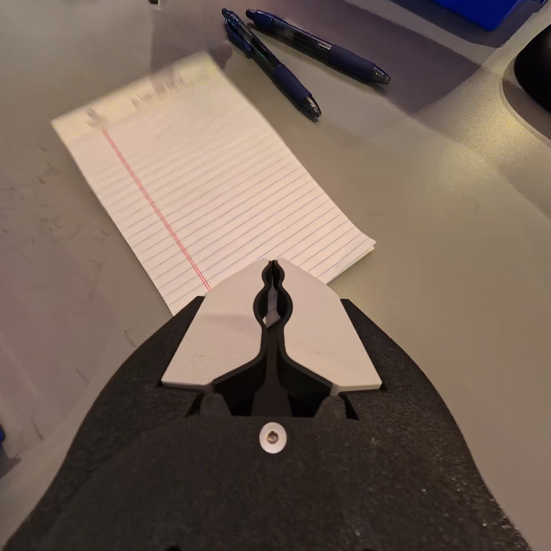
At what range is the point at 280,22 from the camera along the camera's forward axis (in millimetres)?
196

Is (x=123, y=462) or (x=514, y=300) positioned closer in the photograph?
(x=123, y=462)

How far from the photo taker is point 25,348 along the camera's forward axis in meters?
0.137

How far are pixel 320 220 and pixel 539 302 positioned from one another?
0.475ft

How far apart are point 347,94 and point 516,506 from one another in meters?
0.281

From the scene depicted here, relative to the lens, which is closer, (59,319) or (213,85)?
(59,319)

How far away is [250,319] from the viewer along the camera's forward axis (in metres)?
0.085

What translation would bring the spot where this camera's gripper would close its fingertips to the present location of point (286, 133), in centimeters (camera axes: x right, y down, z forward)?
(0.9, -10.1, 3.3)

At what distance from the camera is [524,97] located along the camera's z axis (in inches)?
7.35

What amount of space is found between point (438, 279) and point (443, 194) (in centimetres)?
6.4

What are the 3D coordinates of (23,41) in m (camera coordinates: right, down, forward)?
(-0.222, -0.207, 0.204)

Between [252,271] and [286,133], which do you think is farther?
[286,133]

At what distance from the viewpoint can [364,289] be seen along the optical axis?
0.147 m

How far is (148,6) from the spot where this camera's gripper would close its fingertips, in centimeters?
28.0

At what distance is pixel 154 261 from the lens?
15.1 centimetres

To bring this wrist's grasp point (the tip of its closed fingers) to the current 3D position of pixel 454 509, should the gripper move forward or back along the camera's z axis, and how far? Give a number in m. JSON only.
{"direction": "back", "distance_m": 0.104}

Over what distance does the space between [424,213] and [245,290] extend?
0.461 ft

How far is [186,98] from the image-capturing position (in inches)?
7.29

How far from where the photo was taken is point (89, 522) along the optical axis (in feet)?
0.126

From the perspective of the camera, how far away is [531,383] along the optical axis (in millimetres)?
132

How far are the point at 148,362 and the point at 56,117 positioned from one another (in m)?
0.232

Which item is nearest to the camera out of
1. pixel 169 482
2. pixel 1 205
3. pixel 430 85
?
pixel 169 482

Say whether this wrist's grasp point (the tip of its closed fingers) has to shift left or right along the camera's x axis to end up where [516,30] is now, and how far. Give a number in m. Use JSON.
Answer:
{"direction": "right", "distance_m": 0.216}

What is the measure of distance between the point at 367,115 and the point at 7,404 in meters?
0.304

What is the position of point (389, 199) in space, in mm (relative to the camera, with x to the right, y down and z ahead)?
(80, -54, 163)

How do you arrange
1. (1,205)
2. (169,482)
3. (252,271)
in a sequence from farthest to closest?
(1,205), (252,271), (169,482)

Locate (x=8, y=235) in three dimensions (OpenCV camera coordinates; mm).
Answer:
(-180, -27, 156)
